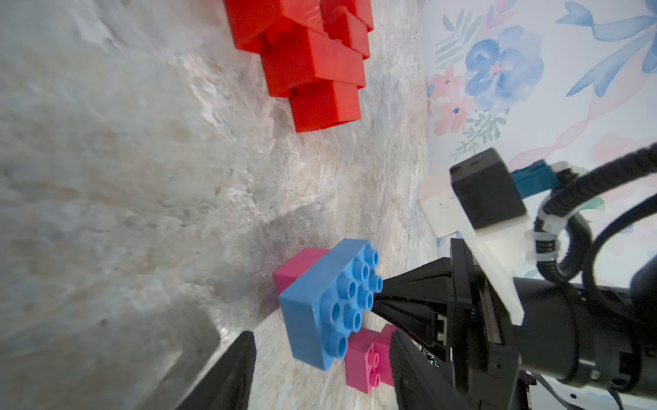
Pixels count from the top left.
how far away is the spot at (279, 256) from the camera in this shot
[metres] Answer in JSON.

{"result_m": 0.13}

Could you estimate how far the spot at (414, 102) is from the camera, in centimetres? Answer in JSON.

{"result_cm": 40}

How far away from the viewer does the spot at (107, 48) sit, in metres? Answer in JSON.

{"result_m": 0.07}

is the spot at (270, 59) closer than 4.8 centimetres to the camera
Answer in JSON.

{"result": false}

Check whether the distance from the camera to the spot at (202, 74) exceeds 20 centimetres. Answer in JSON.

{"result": false}

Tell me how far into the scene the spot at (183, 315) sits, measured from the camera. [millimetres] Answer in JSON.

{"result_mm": 84}

